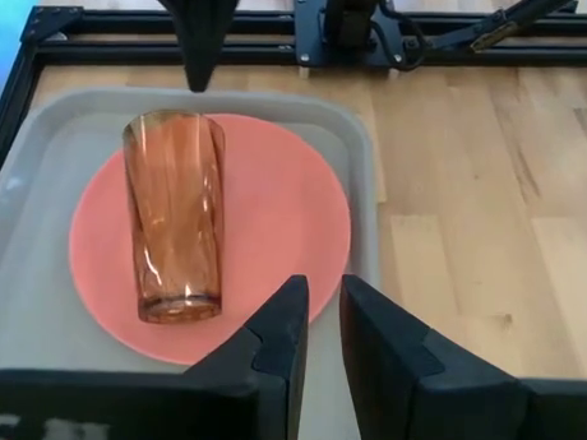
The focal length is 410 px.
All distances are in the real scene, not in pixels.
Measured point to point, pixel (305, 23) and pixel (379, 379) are 503 millimetres apart.
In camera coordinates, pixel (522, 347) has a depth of 354 millimetres.
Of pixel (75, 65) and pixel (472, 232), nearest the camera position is pixel (472, 232).
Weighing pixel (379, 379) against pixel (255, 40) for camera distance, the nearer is pixel (379, 379).
